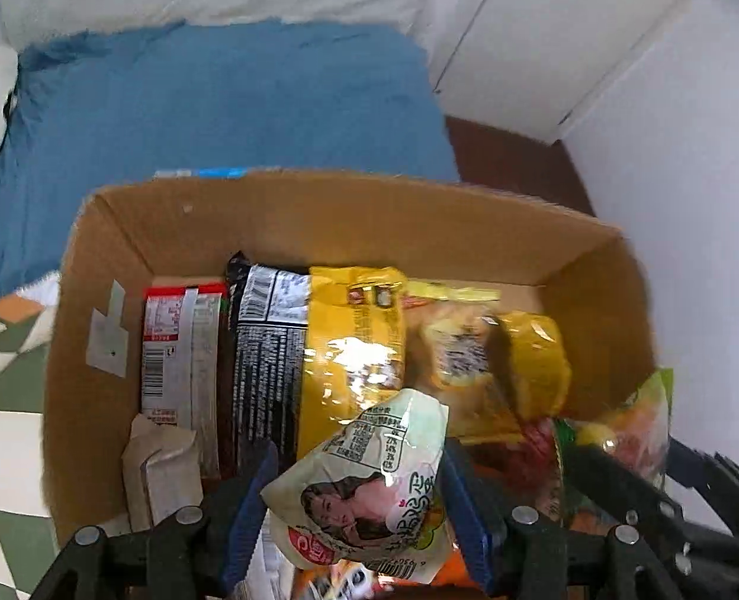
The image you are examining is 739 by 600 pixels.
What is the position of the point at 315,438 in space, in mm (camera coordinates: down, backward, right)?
(73, -183, -29)

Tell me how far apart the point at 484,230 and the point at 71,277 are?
0.220 m

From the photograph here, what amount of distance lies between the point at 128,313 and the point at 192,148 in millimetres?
618

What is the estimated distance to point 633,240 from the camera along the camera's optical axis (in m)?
1.496

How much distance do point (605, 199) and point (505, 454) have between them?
201.6 cm

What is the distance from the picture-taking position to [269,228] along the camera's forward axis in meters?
0.193

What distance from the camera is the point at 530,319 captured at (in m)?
0.239

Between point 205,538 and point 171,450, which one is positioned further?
point 171,450

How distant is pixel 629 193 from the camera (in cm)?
148.7

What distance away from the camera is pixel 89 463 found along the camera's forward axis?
0.125 metres

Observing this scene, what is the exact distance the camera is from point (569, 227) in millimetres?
206

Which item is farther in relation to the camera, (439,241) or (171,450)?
(439,241)

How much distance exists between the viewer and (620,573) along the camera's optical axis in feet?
0.149

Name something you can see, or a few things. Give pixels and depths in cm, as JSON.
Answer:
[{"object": "blue blanket", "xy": [209, 101], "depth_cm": 71.4}, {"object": "open cardboard box", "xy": [126, 243], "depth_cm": 17.5}, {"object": "pale green snack packet", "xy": [369, 492], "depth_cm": 9.3}]

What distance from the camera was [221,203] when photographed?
6.53 inches

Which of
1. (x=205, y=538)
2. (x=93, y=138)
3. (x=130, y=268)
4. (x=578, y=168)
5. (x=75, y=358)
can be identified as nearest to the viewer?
(x=205, y=538)

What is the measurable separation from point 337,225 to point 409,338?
3.09 inches

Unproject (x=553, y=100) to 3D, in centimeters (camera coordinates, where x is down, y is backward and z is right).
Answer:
(-113.8, -161.5, 100.1)
